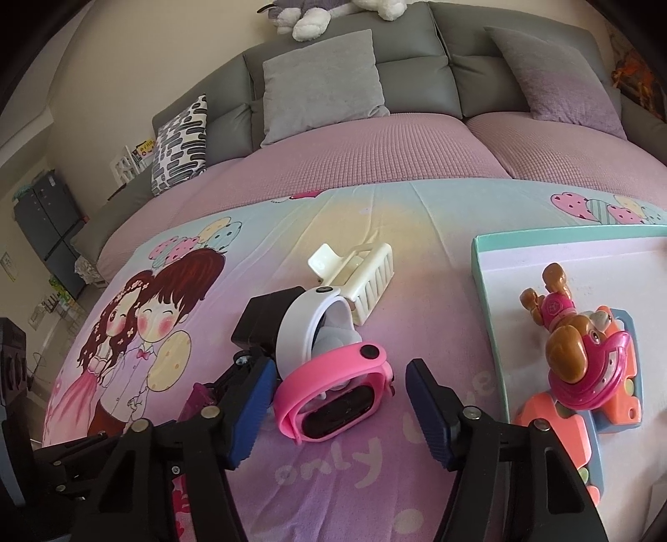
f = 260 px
Relative to the spot at pixel (430, 480), the spot at pixel (236, 242) is further back by 19.4 centimeters.
The spot at pixel (274, 473) lies at roughly 11.5 centimeters from the camera.
Looking through the camera, the spot at pixel (120, 245) is about 70.9 centimeters away.
Measured from the camera, the closer of the spot at pixel (429, 483) and the spot at pixel (412, 109) is the spot at pixel (429, 483).
The distance from the camera to the spot at pixel (468, 309) comes out to 14.6 centimeters.
The distance separating the spot at pixel (120, 245) and the spot at pixel (412, 109) is roughly 113.6 centimeters.
